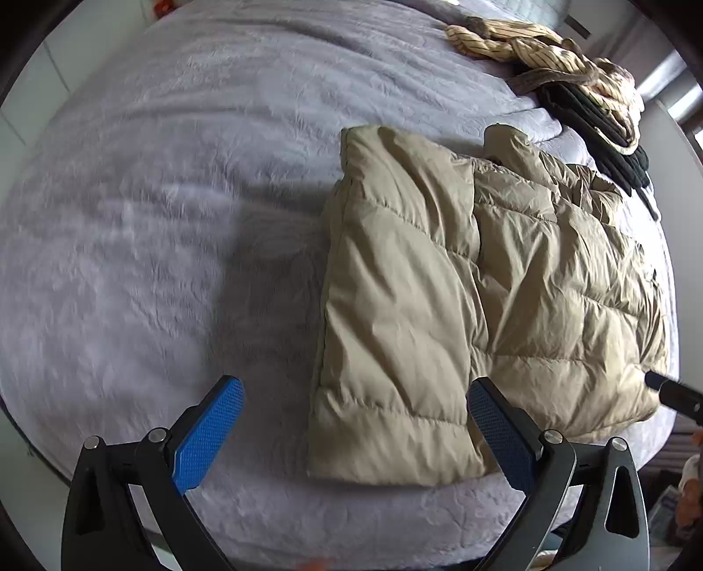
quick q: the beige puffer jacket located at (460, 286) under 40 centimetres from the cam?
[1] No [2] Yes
[2] Yes
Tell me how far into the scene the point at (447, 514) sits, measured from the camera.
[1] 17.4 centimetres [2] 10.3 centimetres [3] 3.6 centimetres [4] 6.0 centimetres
[1] 17.4 centimetres
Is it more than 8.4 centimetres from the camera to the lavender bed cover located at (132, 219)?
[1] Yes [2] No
[1] Yes
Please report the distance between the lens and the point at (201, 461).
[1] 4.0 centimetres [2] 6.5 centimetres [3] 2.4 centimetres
[2] 6.5 centimetres
